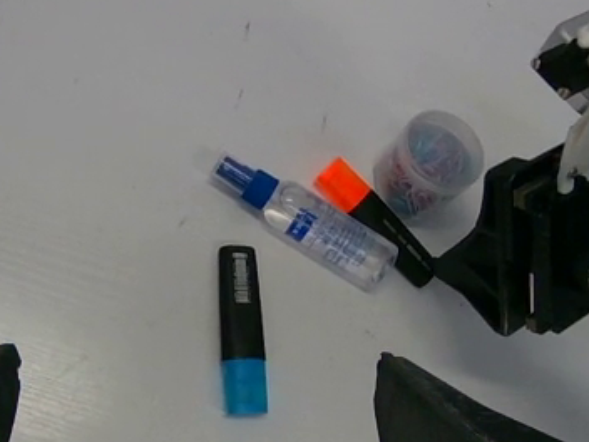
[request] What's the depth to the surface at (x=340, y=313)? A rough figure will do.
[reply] 17 inches, roughly.
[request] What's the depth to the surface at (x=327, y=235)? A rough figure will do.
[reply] 17 inches, roughly.
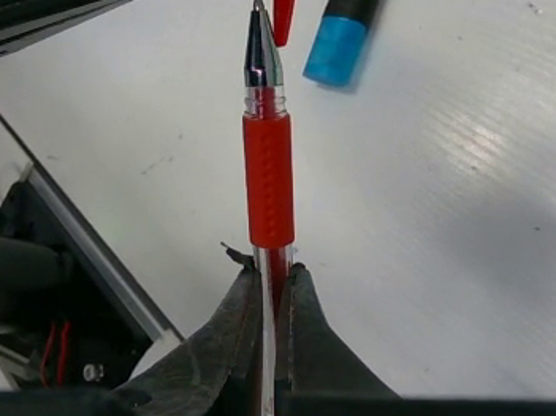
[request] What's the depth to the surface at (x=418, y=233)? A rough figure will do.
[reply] 11 inches, roughly.
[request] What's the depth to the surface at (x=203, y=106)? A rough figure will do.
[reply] 15 inches, roughly.
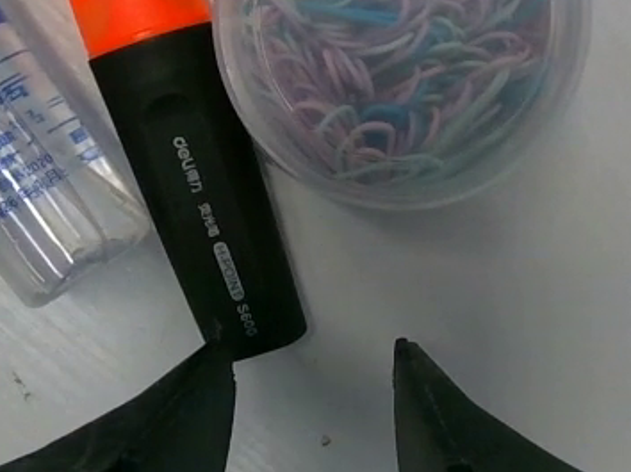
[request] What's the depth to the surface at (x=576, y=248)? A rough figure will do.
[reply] 7 inches, roughly.
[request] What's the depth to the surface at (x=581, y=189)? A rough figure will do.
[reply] 6 inches, roughly.
